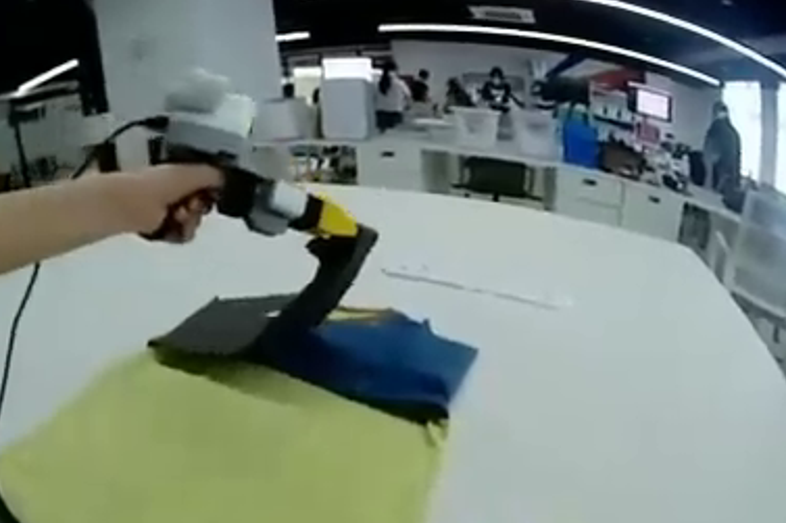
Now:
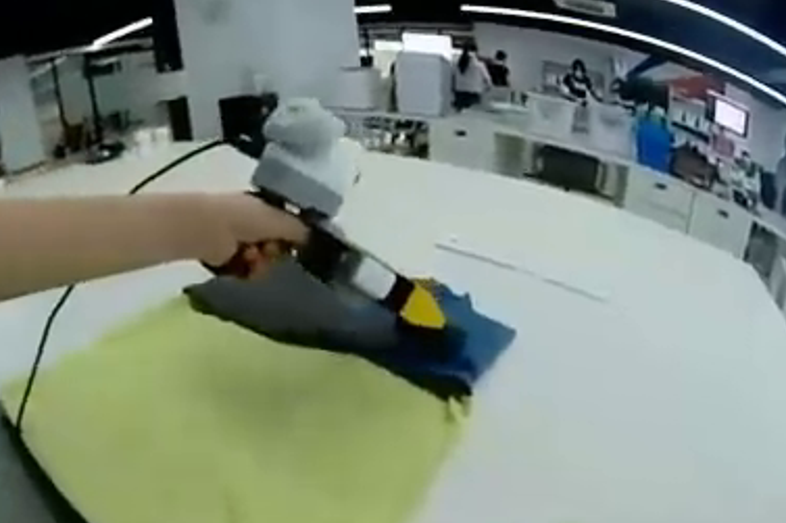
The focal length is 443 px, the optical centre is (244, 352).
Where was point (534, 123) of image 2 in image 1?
[460, 137]
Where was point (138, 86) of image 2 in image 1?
[64, 131]
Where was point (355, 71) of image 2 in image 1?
[279, 102]
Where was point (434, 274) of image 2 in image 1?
[391, 303]
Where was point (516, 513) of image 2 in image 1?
[507, 520]
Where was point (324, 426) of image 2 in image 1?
[312, 465]
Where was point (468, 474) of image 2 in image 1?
[456, 491]
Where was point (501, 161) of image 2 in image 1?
[428, 177]
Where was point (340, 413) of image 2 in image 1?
[325, 451]
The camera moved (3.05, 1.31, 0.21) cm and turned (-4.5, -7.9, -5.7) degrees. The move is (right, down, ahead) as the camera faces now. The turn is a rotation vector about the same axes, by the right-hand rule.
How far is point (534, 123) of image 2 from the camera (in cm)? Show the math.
In image 1: (460, 137)
Lens distortion: too large to triangulate
Estimated depth ≈ 172.1 cm
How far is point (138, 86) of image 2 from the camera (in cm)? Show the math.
In image 1: (64, 131)
Lens distortion: too large to triangulate
Estimated depth ≈ 530.4 cm
